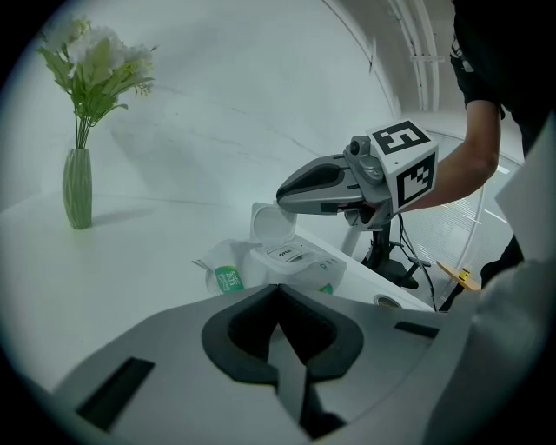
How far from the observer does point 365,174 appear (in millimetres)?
137

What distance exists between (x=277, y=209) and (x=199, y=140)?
0.37 meters

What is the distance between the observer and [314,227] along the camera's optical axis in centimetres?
89.0

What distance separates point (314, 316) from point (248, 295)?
0.05 m

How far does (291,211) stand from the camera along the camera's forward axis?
181 millimetres

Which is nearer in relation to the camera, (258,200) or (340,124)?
(258,200)

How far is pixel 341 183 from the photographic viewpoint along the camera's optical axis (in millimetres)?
151

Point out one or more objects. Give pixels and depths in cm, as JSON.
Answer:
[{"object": "wet wipes pack", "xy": [295, 265], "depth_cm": 13.4}]

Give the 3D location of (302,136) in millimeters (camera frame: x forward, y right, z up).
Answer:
(549, 105, 400)

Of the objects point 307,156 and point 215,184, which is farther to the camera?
point 307,156

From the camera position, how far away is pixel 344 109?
2.097ft

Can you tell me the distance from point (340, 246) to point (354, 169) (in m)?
1.41

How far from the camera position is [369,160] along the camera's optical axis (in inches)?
5.32

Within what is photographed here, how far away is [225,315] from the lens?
0.190ft

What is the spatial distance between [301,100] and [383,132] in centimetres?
56.0

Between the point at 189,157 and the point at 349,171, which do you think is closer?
the point at 349,171

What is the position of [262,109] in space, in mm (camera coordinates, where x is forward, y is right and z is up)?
(401, -66, 419)

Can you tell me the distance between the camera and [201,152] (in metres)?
0.35
